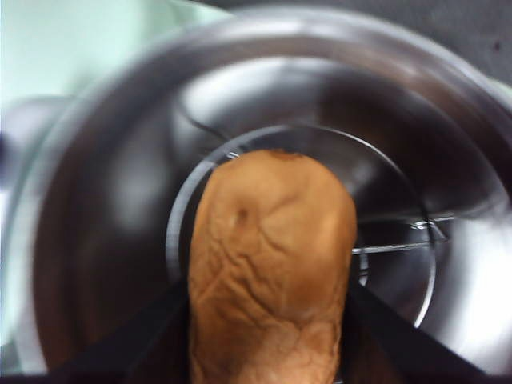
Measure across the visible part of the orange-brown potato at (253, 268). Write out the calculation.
True span ~ 4.3 cm
Endpoints: (189, 264), (348, 274)
Span in pixels = sqrt((348 - 189)**2 + (274 - 264)**2) = 159 px
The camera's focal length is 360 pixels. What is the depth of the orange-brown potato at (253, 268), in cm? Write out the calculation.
Distance = focal length * true span / span in pixels = 360 * 4.3 / 159 = 9.7 cm
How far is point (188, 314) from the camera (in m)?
0.098
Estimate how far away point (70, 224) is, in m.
0.123
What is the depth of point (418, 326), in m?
0.152
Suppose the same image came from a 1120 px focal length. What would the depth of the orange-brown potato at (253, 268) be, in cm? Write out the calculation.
Distance = focal length * true span / span in pixels = 1120 * 4.3 / 159 = 30.3 cm
